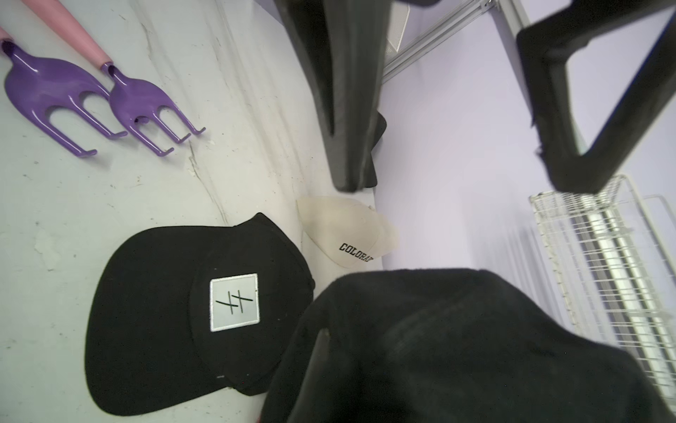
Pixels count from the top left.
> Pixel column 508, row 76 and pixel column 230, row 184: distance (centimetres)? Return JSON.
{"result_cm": 59.1}
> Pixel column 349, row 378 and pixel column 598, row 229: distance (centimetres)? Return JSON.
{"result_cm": 48.0}
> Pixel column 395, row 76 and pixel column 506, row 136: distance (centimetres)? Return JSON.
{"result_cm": 37.2}
